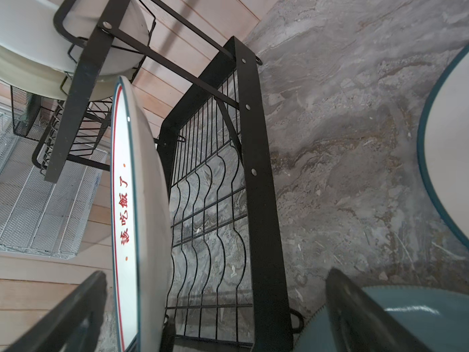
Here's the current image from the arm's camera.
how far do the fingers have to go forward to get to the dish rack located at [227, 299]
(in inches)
approximately 4.9 inches

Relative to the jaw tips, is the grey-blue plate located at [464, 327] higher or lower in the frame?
lower

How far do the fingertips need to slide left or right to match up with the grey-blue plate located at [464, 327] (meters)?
0.141 meters to the right

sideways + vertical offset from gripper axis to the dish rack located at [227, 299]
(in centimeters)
1.9 centimeters to the right; 21.0 centimeters down

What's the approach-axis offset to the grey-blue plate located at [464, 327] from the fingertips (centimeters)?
approximately 0.9 centimeters

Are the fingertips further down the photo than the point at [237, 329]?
no

